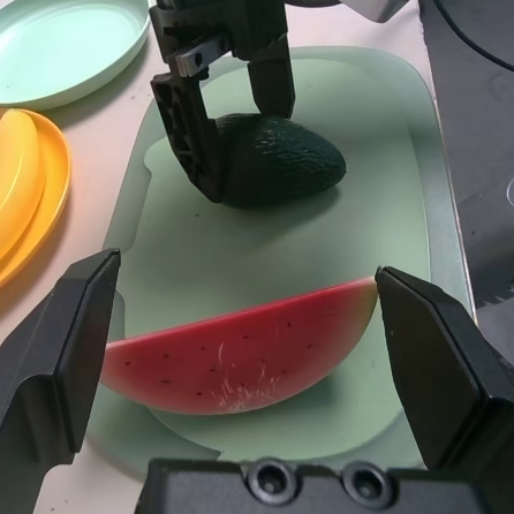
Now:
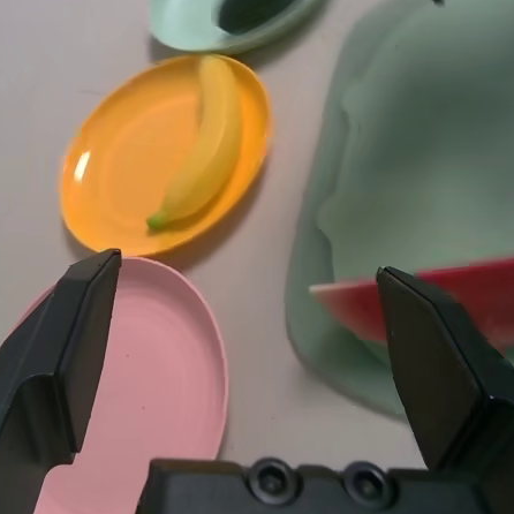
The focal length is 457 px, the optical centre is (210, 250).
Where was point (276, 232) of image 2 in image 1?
hidden
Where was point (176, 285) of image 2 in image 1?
out of view
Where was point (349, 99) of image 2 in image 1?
[153, 157]
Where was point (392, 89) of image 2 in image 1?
hidden
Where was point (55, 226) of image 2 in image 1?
out of view
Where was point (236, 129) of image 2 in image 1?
[32, 184]
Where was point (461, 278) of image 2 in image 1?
[218, 329]
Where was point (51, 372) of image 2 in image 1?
on the gripper
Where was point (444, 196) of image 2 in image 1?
[237, 250]
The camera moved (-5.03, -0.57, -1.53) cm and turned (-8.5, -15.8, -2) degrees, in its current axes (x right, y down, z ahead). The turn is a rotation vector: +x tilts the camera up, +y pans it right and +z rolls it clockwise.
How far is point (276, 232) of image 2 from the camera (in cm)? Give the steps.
In image 1: hidden, so can't triangulate
Depth by eye ~ 31.1 cm
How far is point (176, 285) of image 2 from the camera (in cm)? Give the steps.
In image 1: out of view, so can't triangulate
Depth by eye ~ 29.1 cm
